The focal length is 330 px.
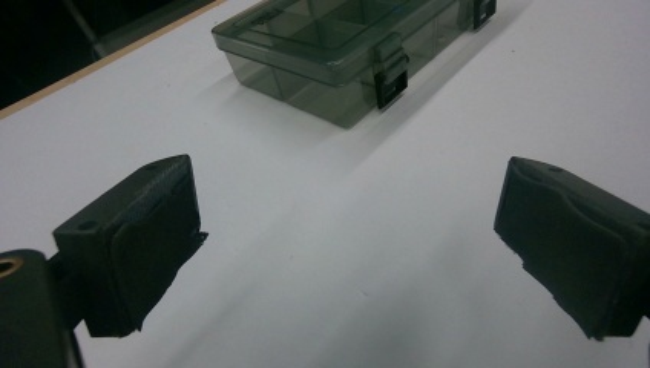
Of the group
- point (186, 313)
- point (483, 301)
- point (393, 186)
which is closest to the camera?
point (483, 301)

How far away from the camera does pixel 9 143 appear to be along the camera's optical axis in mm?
293

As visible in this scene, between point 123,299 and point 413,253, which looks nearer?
point 123,299

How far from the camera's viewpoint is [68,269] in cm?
6.3

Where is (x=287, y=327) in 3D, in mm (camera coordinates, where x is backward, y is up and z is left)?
(-132, -57, 15)

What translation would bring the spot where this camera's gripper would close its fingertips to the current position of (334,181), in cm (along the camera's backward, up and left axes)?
(-7.1, 0.3, 0.4)

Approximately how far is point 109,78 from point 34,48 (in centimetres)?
151.1

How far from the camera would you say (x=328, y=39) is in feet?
0.751

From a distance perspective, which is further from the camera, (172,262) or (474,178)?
(474,178)

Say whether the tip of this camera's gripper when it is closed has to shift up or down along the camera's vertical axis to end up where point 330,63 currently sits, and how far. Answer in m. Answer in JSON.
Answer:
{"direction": "up", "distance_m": 0.066}

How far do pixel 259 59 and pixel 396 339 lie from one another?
18.7cm

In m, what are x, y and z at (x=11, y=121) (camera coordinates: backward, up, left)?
(-0.322, 0.061, 0.305)

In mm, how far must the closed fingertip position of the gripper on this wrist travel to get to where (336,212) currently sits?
57

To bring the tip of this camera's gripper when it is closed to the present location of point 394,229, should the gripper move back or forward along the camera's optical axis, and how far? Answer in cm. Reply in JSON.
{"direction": "forward", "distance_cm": 4.2}

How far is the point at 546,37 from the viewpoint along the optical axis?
0.776ft

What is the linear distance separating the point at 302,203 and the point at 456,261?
0.262 feet

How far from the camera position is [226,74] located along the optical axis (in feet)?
0.989

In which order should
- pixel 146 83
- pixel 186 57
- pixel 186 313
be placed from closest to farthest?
pixel 186 313 < pixel 146 83 < pixel 186 57

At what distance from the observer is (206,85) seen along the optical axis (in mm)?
295

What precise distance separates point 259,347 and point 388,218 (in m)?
0.079

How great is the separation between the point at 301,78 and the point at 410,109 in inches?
2.82

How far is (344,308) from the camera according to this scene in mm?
133

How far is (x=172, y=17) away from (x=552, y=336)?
1.953 m

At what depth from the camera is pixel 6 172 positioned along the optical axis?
0.261 metres

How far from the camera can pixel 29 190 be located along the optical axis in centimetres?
23.7

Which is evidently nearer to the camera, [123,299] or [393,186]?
[123,299]

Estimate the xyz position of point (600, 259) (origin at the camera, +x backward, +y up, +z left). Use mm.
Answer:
(-62, -14, -52)
